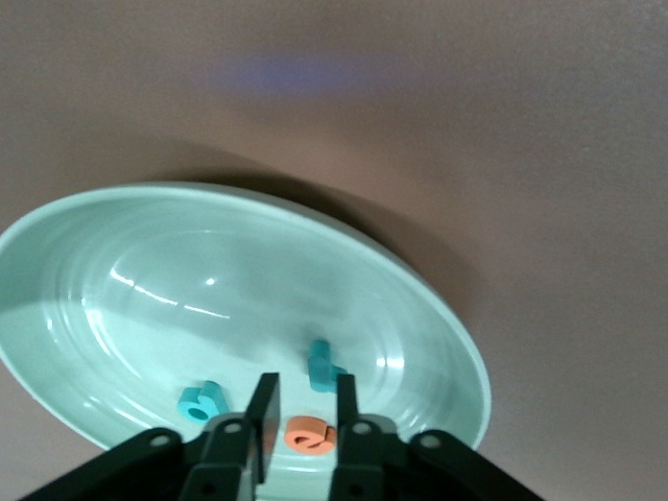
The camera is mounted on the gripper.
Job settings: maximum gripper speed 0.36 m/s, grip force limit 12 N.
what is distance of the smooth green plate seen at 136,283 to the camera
Roughly 15.6 centimeters.

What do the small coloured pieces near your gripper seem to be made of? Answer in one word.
Plastic

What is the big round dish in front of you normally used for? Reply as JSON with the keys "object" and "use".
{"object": "dish", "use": "holding or serving food"}

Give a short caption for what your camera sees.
Gripper over small colourful pieces in a dish

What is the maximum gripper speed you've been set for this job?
My maximum gripper speed is set to 0.36 m/s.

